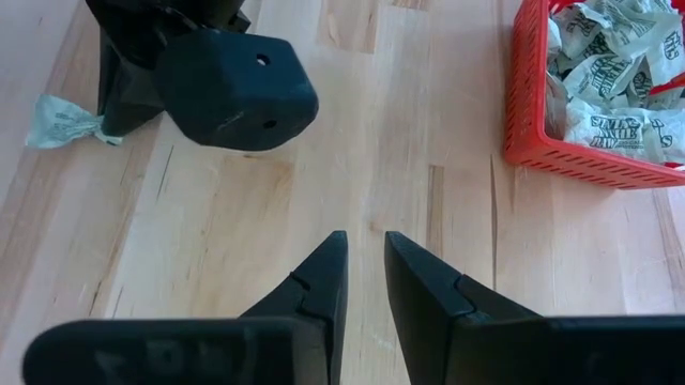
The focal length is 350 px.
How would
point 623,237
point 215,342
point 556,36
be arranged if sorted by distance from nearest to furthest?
point 215,342 < point 556,36 < point 623,237

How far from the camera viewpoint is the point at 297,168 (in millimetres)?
222

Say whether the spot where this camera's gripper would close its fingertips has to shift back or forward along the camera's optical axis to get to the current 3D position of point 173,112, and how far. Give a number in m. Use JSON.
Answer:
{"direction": "forward", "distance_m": 0.024}

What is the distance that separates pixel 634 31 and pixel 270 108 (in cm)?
22.0

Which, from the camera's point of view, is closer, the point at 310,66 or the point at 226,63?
the point at 226,63

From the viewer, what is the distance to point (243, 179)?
0.22 metres

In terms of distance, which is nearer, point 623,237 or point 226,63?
point 226,63

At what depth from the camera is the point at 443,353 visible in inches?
2.48

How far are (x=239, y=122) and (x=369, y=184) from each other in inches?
4.27

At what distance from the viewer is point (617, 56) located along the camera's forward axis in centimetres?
20.8

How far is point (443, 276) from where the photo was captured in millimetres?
74

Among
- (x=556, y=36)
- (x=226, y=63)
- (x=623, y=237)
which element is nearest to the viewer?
(x=226, y=63)

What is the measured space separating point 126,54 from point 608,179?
281 mm

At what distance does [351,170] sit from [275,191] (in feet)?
0.16

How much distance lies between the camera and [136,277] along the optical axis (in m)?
0.19

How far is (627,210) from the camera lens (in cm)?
23.7

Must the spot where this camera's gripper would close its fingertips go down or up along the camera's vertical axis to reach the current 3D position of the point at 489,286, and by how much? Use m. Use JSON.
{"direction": "down", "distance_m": 0.040}

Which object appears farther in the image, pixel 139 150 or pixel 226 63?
pixel 139 150

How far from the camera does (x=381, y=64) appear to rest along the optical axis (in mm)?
251

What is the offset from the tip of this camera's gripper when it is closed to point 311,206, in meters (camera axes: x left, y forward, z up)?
(0.028, 0.107, 0.009)

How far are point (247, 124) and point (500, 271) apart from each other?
0.573ft

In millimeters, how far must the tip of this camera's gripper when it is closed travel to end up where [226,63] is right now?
88

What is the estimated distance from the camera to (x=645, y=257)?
0.750ft

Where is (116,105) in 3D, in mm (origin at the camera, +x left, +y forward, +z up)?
(123, 190, 47)

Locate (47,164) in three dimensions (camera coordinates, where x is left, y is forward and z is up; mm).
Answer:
(175, 207, 16)

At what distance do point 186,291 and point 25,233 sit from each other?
0.10 metres

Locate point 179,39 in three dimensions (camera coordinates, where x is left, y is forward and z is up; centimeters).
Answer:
(6.3, 13.5, 5.9)
